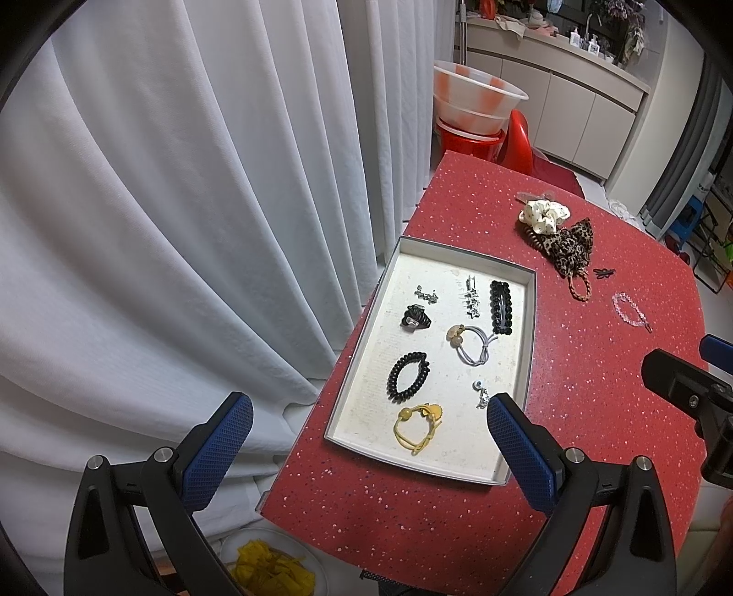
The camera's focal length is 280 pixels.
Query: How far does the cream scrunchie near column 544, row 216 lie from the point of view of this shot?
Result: Around 38 cm
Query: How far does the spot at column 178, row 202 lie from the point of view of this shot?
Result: Around 24 cm
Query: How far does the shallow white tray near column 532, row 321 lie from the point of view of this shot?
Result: Around 32 cm
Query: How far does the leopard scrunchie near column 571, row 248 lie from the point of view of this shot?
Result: Around 36 cm
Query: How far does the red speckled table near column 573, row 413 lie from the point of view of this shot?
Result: Around 28 cm
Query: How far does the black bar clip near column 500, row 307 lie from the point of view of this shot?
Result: Around 35 cm
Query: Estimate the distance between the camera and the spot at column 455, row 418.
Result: Around 30 cm
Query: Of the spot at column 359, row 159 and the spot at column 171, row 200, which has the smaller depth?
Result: The spot at column 171, row 200
